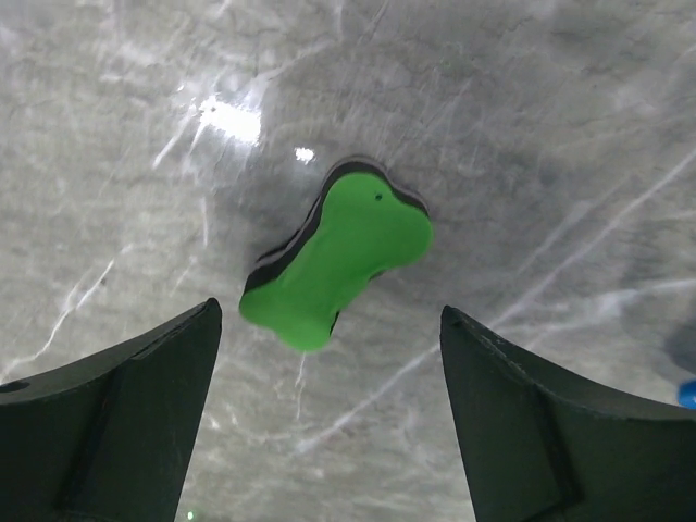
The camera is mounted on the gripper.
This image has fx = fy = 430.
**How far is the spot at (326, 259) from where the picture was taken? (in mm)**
Estimated at 141 mm.

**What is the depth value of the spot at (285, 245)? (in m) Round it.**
Its depth is about 0.16 m.

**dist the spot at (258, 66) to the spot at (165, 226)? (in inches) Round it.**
Best guess: 3 in.

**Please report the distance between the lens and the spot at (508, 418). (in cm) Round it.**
Estimated at 9 cm.

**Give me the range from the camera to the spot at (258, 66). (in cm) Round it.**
Close to 13 cm.

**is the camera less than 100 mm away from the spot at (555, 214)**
No

